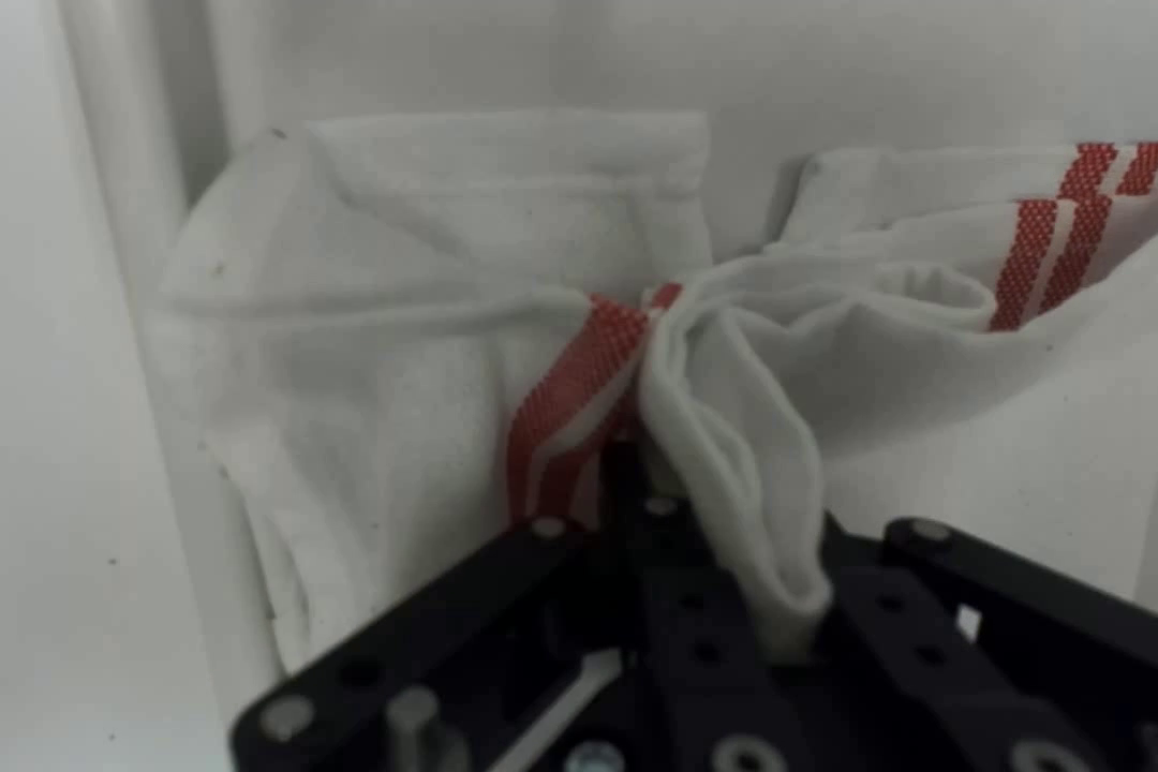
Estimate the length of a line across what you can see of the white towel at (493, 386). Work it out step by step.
Real span ≈ 19.0 cm
Edges: (178, 398), (1072, 364)
Span in pixels = √((1072 − 178)² + (398 − 364)²) = 895 px
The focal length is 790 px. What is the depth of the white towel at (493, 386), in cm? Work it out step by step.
Distance = focal length × real span / span in pixels = 790 × 19.0 / 895 = 16.8 cm
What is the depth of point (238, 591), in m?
0.194
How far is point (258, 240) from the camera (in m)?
0.148
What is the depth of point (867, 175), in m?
0.165
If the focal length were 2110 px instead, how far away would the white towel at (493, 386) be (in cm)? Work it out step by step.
Distance = focal length × real span / span in pixels = 2110 × 19.0 / 895 = 44.8 cm
